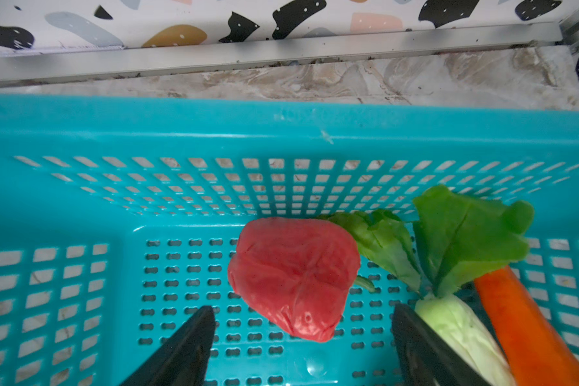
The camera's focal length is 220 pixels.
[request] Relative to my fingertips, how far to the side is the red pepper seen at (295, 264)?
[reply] 0.004 m to the left
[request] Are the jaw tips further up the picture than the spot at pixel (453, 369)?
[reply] yes
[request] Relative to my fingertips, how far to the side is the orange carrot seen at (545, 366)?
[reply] 0.135 m to the right
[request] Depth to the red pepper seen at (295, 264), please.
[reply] 0.116 m
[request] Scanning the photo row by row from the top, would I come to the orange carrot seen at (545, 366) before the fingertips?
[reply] no
